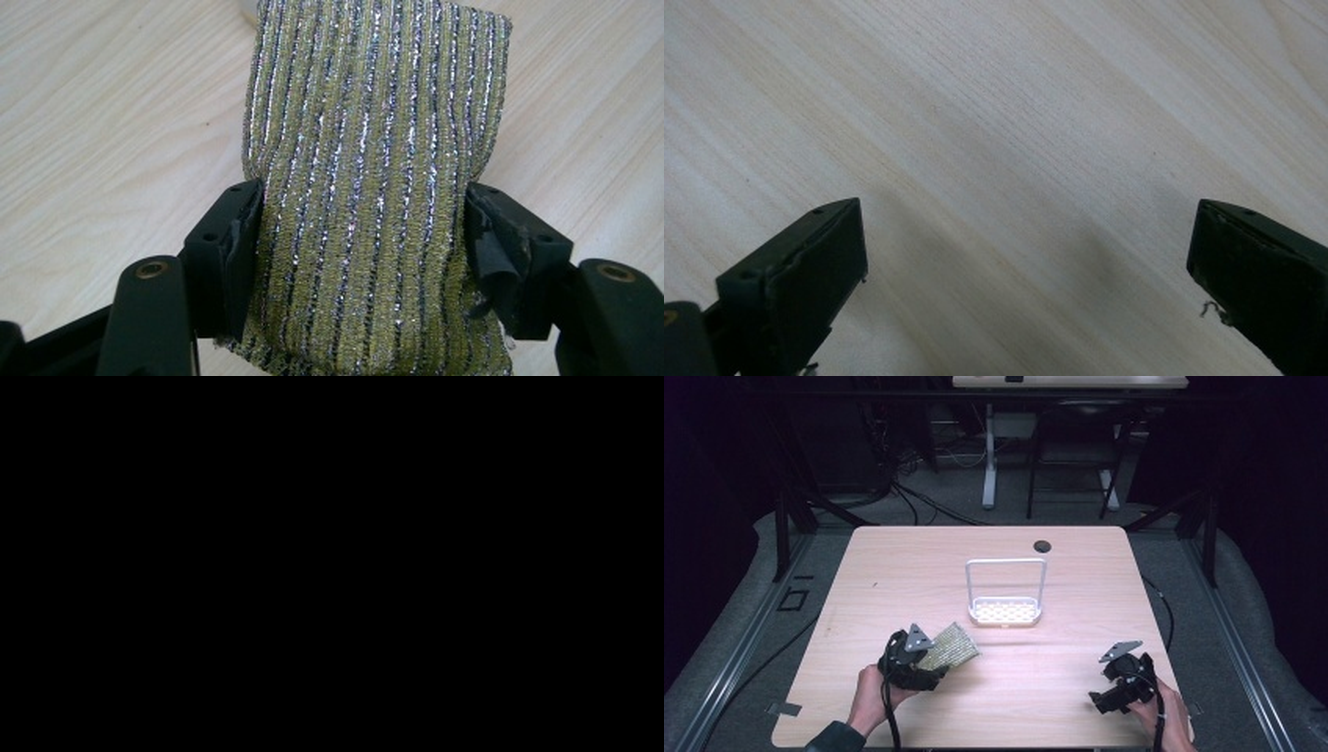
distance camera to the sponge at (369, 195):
3.5 inches
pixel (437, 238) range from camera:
3.4 inches
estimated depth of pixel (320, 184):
3.6 inches
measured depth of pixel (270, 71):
4.1 inches
